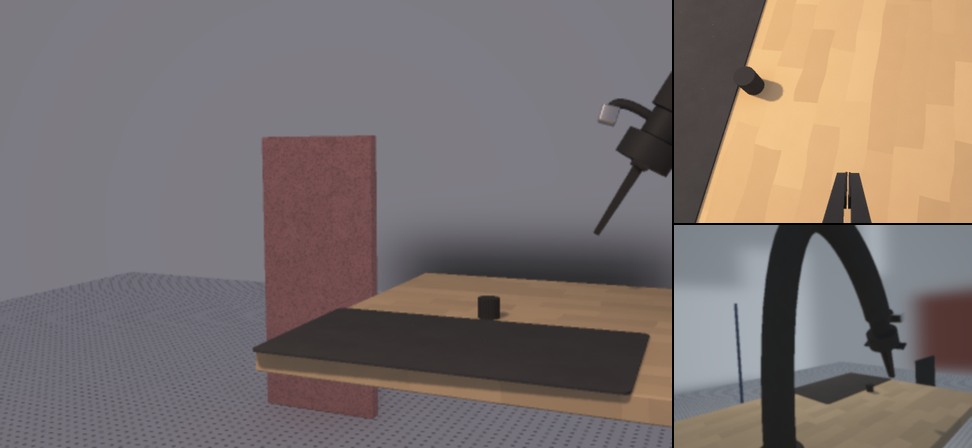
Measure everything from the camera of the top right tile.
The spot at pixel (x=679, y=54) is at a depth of 34.6 centimetres.
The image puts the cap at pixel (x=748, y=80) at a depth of 27.7 centimetres.
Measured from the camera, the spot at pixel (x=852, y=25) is 31.7 centimetres away.
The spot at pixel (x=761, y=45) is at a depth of 33.1 centimetres.
